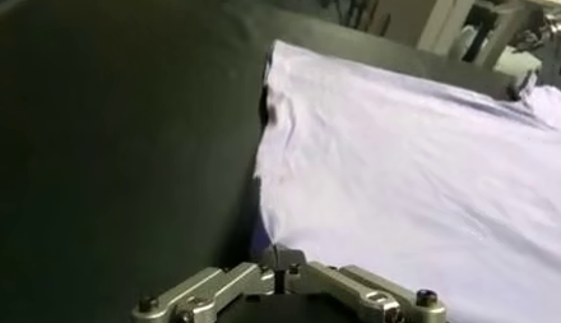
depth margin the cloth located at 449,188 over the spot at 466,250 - 6 cm
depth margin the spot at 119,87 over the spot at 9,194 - 12 cm
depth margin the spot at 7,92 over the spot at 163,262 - 8 cm
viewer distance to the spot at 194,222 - 29 cm
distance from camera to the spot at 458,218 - 35 cm
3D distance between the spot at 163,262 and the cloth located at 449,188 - 26 cm
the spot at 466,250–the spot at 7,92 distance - 39 cm
